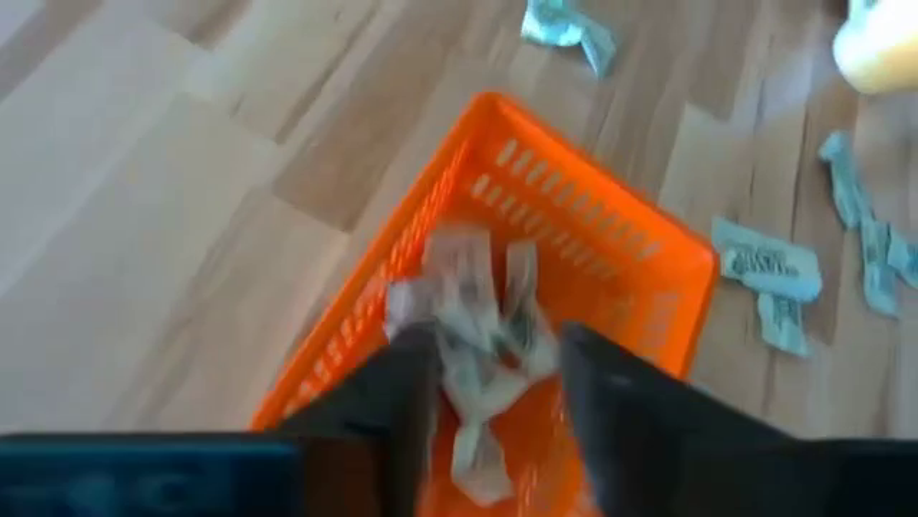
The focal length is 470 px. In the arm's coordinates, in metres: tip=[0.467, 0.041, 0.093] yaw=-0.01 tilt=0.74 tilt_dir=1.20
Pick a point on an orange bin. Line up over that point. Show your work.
Orange bin: pixel (508, 180)
Spot straight below the gripper: (422, 376)
Offset right in the image: about 0.027 m
Offset up in the image: about 0.077 m
Image right, in the arm's axes = (cos(yaw), sin(yaw)) = (cos(-0.01), sin(-0.01)) = (1.000, -0.010)
Image up, in the arm's axes = (-sin(yaw), cos(yaw)) = (0.010, 1.000)
Move = offset right * image right + offset up * image up = 0.027 * (1.000, -0.010) + 0.077 * (0.010, 1.000) = (0.028, 0.077) m
New position = tip + move = (0.467, 0.041) + (0.028, 0.077) = (0.495, 0.118) m
Distance to move = sqrt(0.028^2 + 0.077^2) = 0.082 m
Lined up already (within 0.02 m)? 0.082 >= 0.02, so no
